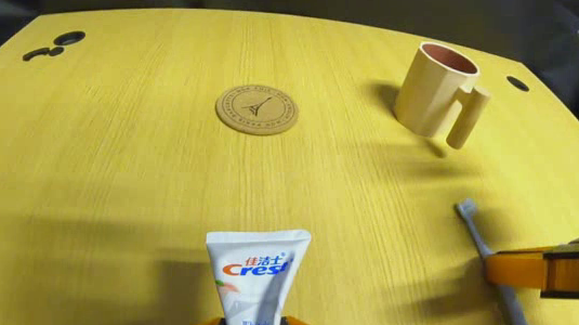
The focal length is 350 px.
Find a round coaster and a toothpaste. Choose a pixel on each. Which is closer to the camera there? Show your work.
Round coaster: at (255, 107), depth ≈ 38.1 cm
Toothpaste: at (255, 257), depth ≈ 13.3 cm
Depths: 13.3 < 38.1
Answer: toothpaste
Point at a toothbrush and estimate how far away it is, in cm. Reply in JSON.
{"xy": [515, 319], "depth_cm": 22.6}
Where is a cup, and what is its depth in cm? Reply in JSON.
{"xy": [444, 73], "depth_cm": 31.5}
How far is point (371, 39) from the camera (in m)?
0.55
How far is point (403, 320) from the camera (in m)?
0.23
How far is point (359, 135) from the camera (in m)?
0.37
